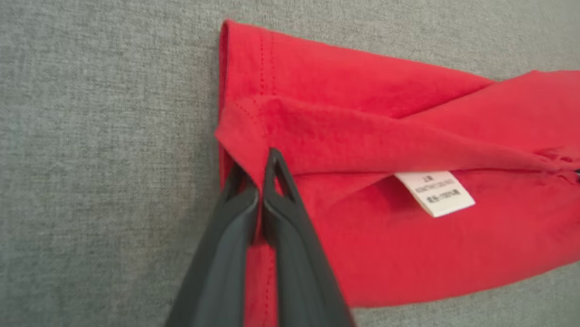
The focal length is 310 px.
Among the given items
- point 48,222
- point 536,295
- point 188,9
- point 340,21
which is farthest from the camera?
point 536,295

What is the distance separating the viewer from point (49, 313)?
0.271 feet

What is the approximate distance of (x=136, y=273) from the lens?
95mm

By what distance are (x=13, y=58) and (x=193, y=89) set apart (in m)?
0.059

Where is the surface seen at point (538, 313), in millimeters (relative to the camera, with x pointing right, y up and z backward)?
(149, -90, -202)

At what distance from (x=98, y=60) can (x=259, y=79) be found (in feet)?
0.199

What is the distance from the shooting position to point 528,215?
0.202 metres

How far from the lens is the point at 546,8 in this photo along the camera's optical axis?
0.928 feet

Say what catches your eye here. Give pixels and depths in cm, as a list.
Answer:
- garment (412, 237): 15.7 cm

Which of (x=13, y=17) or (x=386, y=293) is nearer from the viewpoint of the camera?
(x=13, y=17)

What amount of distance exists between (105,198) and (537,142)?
0.245 m

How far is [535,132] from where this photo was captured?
208 millimetres

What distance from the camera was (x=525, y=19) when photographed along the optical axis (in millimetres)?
253

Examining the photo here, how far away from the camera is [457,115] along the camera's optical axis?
18.0cm

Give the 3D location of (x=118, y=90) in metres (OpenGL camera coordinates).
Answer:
(-0.060, 0.025, -0.099)

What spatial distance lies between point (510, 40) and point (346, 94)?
0.551ft

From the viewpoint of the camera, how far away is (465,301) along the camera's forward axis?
0.558 ft

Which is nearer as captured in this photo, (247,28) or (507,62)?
(247,28)
